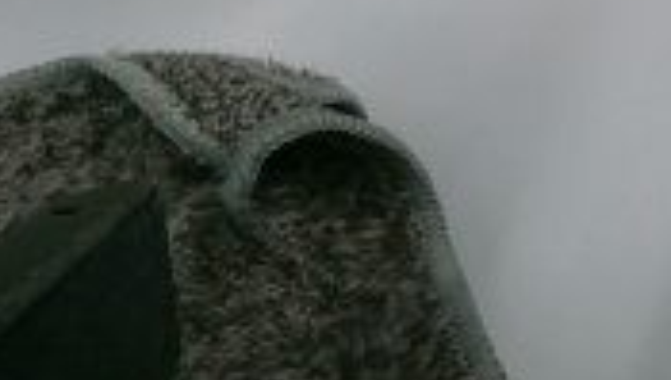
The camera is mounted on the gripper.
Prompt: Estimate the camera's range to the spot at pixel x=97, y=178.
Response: Looks like 168 mm.

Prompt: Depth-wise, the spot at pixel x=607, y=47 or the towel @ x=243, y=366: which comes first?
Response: The towel @ x=243, y=366 is nearer the lens.

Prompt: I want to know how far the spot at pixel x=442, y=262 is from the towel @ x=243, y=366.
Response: Close to 36 mm.

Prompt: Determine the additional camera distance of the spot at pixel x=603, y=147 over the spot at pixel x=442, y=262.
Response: The spot at pixel x=603, y=147 is 33 mm farther back.

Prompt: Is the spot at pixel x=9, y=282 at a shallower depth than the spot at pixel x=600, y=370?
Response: yep

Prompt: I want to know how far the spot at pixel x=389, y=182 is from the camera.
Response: The camera is 150 mm from the spot at pixel x=389, y=182.

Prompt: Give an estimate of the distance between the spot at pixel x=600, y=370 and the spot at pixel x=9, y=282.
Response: Roughly 117 mm.

